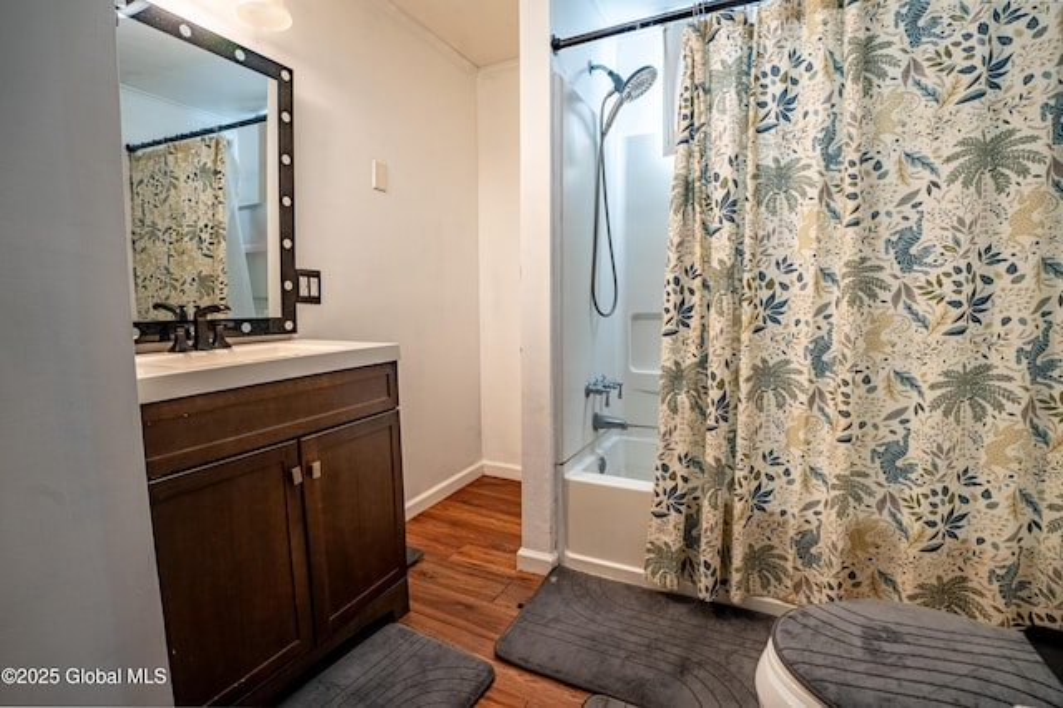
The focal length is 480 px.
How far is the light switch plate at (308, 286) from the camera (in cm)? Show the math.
Edges: (309, 269), (309, 304)
Physical size ≈ 13.8 cm
Apparent size = 304 - 269 = 35 px
Depth = focal length × physical size / apparent size = 480 × 13.8 / 35 = 189.3 cm
